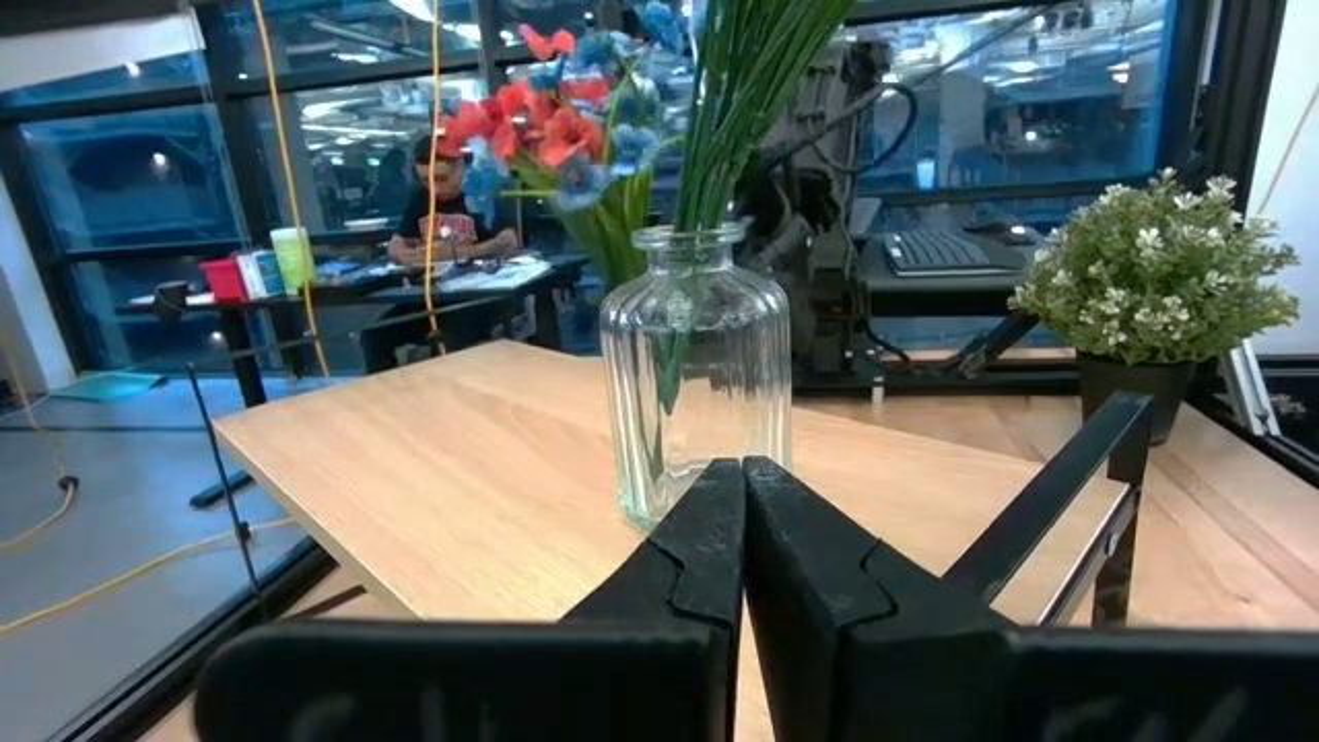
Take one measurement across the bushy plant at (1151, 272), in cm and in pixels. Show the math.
True size ~ 14.8 cm
Edge pixels: (1127, 188), (1176, 361)
Size in the image = sqrt((1176 - 1127)**2 + (361 - 188)**2) = 180 px
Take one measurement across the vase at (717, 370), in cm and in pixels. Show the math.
True size ~ 6.1 cm
Edge pixels: (608, 383), (790, 362)
Size in the image = sqrt((790 - 608)**2 + (383 - 362)**2) = 183 px
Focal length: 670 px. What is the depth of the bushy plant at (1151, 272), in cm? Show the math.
Depth = focal length * true size / size in the image = 670 * 14.8 / 180 = 55.1 cm
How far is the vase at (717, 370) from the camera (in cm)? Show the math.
Depth = focal length * true size / size in the image = 670 * 6.1 / 183 = 22.3 cm
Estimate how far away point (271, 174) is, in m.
3.508
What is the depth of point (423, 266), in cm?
230.5
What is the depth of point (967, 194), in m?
3.213
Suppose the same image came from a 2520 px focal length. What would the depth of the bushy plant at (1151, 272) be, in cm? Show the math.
Depth = focal length * true size / size in the image = 2520 * 14.8 / 180 = 207.2 cm
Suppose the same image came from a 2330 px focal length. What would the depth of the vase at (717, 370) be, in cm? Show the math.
Depth = focal length * true size / size in the image = 2330 * 6.1 / 183 = 77.7 cm
